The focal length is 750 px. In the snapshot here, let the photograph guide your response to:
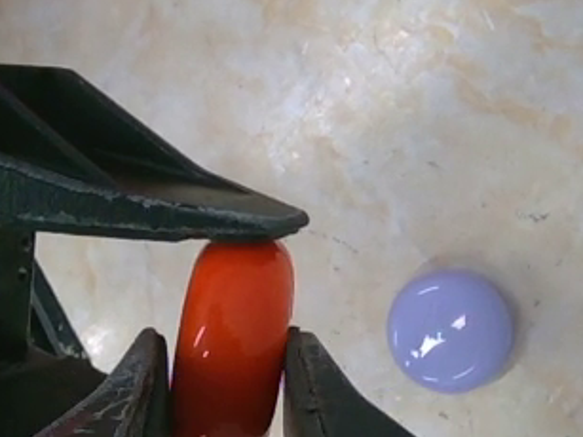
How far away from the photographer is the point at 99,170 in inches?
5.25

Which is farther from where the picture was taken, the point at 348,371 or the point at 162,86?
the point at 162,86

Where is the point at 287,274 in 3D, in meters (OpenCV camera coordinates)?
(-0.001, 0.011, 0.140)

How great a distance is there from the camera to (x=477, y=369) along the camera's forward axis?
0.287m

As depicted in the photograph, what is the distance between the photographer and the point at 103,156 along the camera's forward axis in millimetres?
150

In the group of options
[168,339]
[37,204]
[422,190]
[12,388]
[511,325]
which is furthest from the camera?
[168,339]

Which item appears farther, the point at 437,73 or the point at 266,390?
the point at 437,73

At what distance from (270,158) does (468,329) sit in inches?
4.98

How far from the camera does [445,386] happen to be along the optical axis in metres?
0.293

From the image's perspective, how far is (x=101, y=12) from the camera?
0.416 metres

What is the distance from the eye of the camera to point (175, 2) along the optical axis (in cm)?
39.1

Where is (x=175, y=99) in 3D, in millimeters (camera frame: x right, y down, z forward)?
(-61, -62, 387)

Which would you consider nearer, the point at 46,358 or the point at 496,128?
the point at 46,358

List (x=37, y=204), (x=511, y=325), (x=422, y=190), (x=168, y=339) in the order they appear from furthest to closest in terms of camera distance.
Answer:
(x=168, y=339) → (x=422, y=190) → (x=511, y=325) → (x=37, y=204)

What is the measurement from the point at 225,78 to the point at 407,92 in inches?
3.79

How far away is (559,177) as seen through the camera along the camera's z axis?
296mm

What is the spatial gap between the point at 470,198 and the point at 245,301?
7.85 inches

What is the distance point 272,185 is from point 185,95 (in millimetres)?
72

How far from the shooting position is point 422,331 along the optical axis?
0.974 feet

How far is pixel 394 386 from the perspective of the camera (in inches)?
12.69

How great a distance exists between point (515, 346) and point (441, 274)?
1.62 inches

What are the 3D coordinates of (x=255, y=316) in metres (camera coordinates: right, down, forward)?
(-0.006, 0.017, 0.131)

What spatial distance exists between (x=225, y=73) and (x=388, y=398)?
6.92 inches
